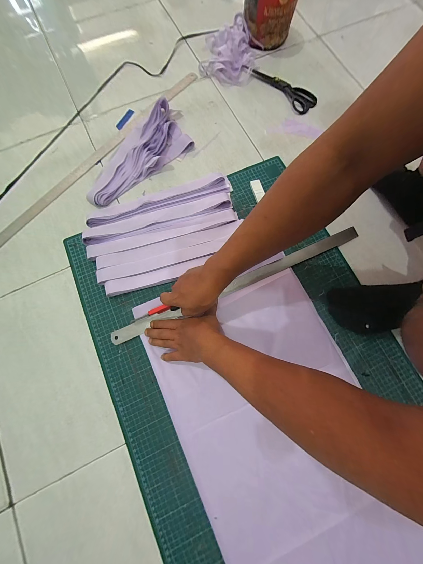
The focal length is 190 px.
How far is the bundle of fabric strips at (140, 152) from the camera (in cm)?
50.1
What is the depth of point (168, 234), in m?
0.451
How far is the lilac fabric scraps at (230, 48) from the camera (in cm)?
58.5
